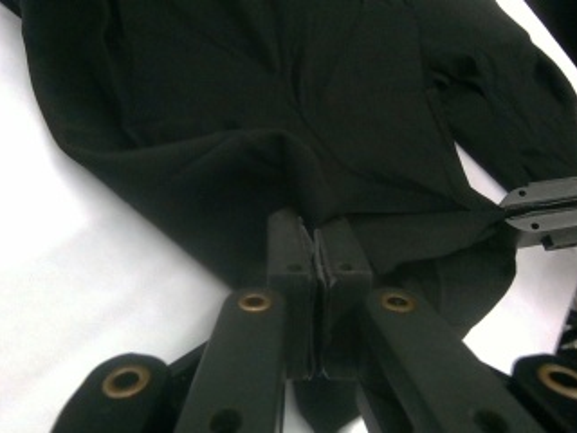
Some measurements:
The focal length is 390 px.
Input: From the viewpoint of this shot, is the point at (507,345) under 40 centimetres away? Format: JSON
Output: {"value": true}
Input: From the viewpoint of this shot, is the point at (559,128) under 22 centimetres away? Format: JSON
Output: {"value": false}
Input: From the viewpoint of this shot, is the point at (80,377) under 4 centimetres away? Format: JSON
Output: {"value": false}
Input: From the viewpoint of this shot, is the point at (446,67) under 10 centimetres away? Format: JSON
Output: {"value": false}
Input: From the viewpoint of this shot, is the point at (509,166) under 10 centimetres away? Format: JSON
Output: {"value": false}
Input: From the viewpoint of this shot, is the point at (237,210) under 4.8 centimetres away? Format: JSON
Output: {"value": false}
